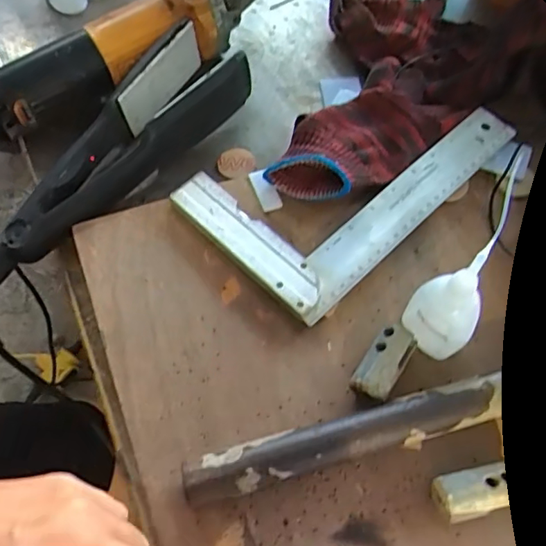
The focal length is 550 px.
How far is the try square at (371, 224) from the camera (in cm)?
44.8
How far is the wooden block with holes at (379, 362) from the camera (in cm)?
36.1
